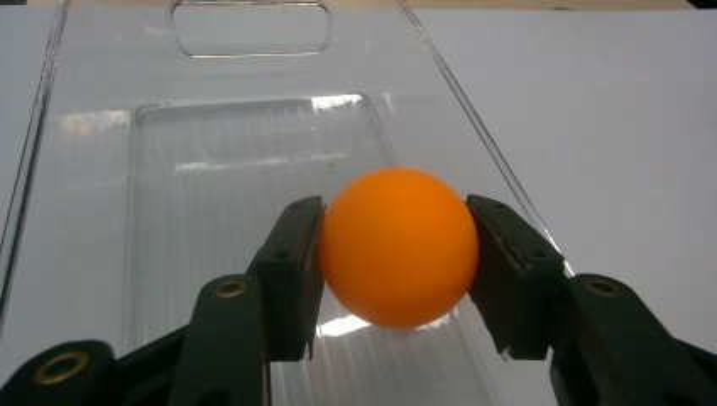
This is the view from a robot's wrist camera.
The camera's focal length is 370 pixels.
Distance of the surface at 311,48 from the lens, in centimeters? 28.1 cm.
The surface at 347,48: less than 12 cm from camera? No.
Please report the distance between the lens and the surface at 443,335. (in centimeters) 17.9 cm.
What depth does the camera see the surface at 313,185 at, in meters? 0.213 m.
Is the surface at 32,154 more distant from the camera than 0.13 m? Yes.
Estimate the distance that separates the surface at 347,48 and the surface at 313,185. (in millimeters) 137 mm.
